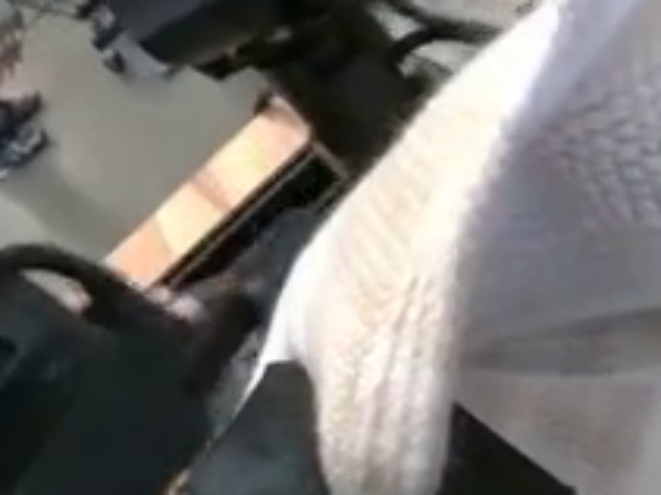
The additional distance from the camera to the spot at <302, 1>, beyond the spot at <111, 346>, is 0.167 meters.
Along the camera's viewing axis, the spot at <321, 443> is 0.084 meters out.
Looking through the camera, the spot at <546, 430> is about 0.146 meters away.
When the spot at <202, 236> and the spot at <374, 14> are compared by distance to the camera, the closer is the spot at <374, 14>.
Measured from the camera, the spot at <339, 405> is 0.086 meters away.
